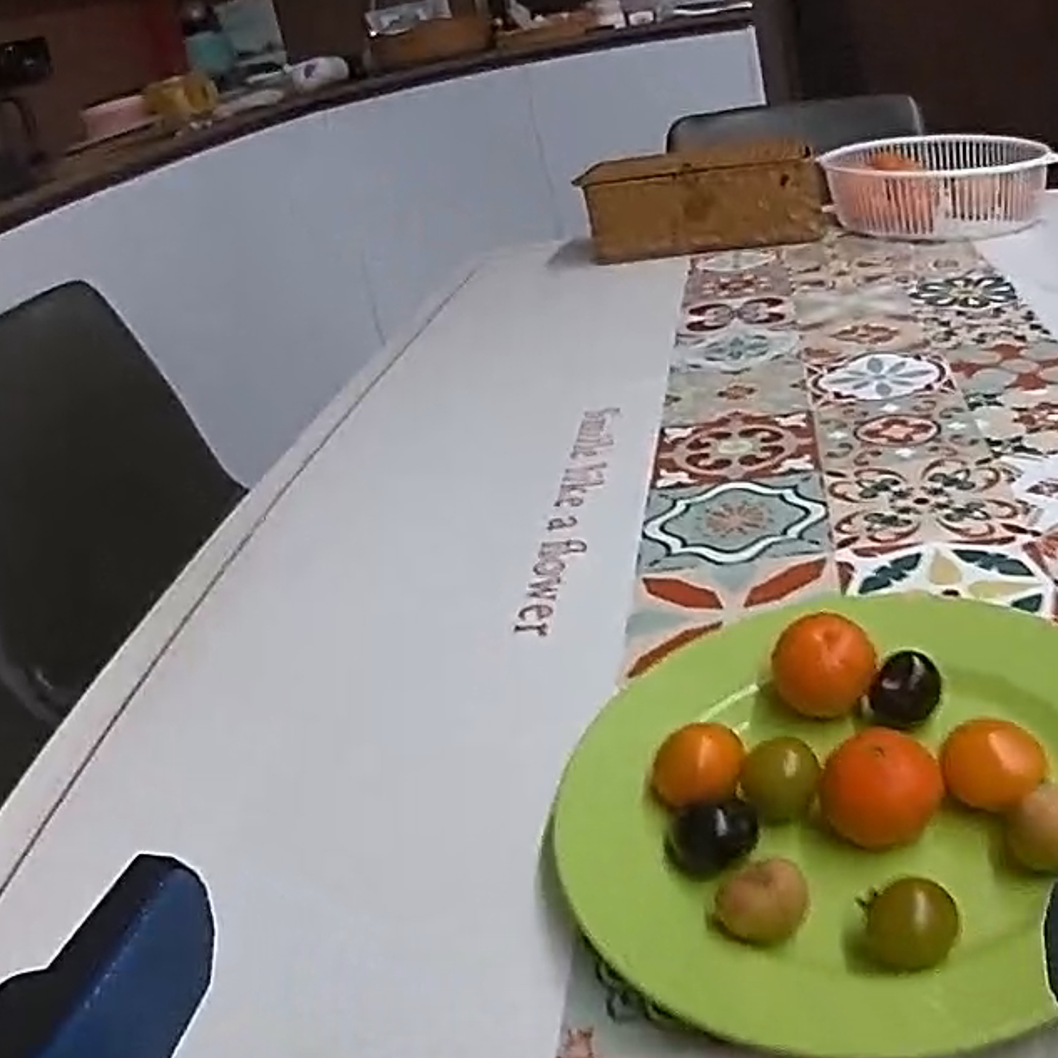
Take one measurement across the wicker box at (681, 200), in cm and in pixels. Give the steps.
Real size ≈ 25.0 cm
Endpoints: (588, 211), (821, 186)
Size in the image = √((821 − 588)² + (211 − 186)²) = 234 px
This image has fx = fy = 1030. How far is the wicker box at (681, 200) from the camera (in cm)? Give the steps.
Distance = focal length × real size ÷ size in the image = 1030 × 25.0 ÷ 234 = 110.0 cm
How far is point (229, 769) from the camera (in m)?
0.428
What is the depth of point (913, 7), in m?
2.086
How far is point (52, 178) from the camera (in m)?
1.336
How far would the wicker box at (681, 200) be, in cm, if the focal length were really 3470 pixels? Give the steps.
Distance = focal length × real size ÷ size in the image = 3470 × 25.0 ÷ 234 = 370.7 cm
